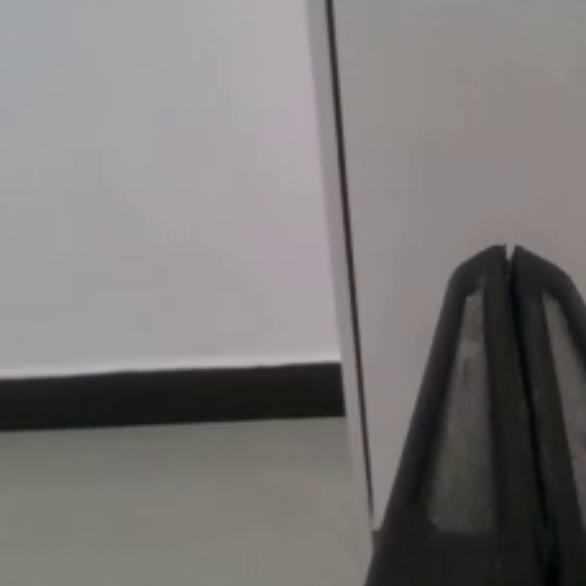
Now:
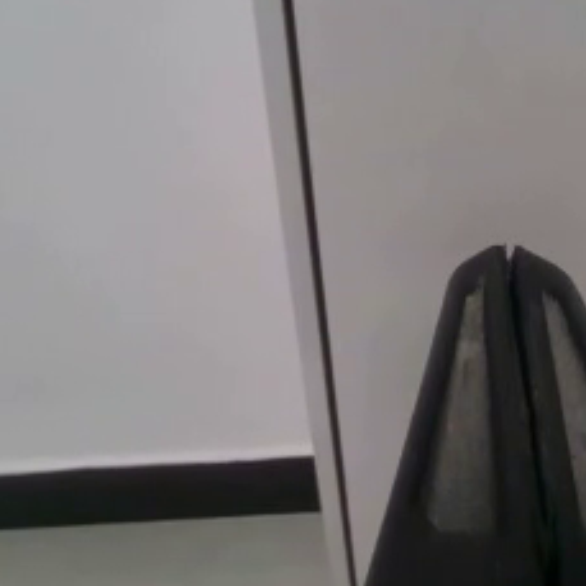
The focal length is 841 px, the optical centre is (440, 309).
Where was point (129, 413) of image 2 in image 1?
[167, 319]
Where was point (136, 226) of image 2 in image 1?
[180, 146]
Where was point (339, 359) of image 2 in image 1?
[362, 198]
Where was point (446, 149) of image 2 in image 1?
[444, 27]
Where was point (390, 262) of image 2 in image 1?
[402, 117]
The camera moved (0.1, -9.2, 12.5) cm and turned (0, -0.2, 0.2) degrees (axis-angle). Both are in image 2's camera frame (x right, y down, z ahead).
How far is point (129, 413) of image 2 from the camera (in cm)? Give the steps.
In image 1: (167, 319)
Lens distortion: small
Corrected for the turn = (167, 319) rotated by (0, 0.2, -0.2) degrees = (170, 320)
Shift in y = 320 - 413 = -93 px
Pixels from centre = 320 - 309 = 11 px
Depth = (focal length * move down - pixels from centre * move ahead) / shift = (841 * (-9.2) - 11 * 12.5) / (-93) = (-7737.2 - 137.5) / (-93) = -7874.7 / (-93) = 84.7 cm
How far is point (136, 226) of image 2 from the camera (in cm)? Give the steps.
In image 1: (180, 146)
Lens distortion: small
Corrected for the turn = (180, 146) rotated by (0, 0.2, -0.2) degrees = (183, 147)
Shift in y = 147 - 226 = -79 px
Pixels from centre = 147 - 309 = -162 px
Depth = (focal length * move down - pixels from centre * move ahead) / shift = (841 * (-9.2) - (-162) * 12.5) / (-79) = (-7737.2 - (-2025)) / (-79) = -5712.2 / (-79) = 72.3 cm
